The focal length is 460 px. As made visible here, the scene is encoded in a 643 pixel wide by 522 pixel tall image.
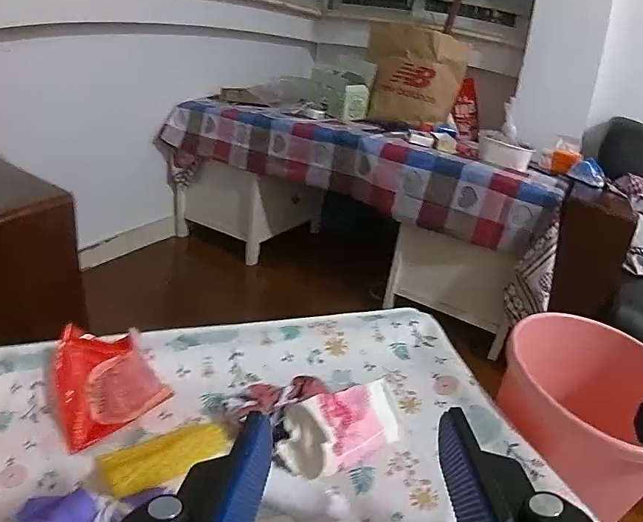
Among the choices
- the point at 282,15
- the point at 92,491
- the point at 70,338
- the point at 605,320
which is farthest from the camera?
the point at 282,15

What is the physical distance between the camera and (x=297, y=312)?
1354 millimetres

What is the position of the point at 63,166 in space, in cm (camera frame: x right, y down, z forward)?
(-79.4, -30.5, 122.4)

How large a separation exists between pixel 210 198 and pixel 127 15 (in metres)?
0.726

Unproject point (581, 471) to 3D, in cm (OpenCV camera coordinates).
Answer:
(20.6, 16.5, 29.1)

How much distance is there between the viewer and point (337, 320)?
429 millimetres

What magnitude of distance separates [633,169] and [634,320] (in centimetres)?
60.3

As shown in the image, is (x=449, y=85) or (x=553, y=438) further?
(x=449, y=85)

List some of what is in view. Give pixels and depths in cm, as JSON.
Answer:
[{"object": "pink-white tissue pack", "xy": [344, 430], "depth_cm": 28.2}, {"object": "purple wrapper", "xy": [67, 512], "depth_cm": 19.4}, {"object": "checked-cloth table", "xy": [362, 169], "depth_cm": 122.3}, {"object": "red wrapper", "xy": [104, 390], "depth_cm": 29.6}, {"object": "pink bucket", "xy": [588, 405], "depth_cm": 45.8}, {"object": "brown cabinet", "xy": [8, 242], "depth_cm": 45.5}]

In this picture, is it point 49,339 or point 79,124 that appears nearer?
point 49,339

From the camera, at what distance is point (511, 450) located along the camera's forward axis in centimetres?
30.4

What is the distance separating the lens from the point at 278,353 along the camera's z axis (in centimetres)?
38.3

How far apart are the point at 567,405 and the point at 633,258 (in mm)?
810

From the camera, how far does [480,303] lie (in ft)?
3.986

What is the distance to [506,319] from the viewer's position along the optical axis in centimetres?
116.8

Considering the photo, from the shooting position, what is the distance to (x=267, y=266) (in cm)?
159.8

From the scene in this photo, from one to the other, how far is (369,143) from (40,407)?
1.063 meters

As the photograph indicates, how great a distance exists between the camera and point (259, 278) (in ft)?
4.981
